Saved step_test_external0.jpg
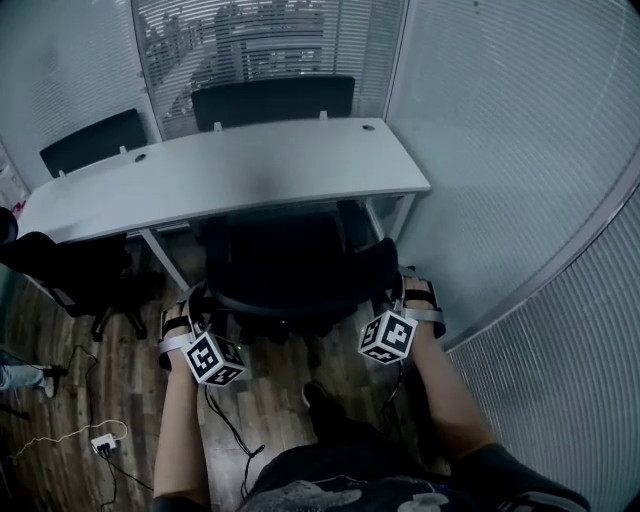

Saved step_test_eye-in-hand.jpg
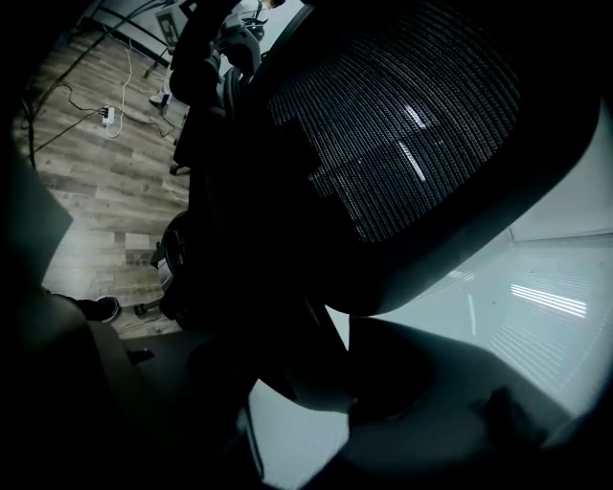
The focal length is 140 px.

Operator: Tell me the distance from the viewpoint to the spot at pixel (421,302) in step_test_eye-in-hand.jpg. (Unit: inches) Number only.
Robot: 31.0
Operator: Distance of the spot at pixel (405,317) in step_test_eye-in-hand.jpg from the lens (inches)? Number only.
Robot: 28.9
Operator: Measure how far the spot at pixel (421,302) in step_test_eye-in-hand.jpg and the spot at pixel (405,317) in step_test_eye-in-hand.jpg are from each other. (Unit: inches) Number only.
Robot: 7.2
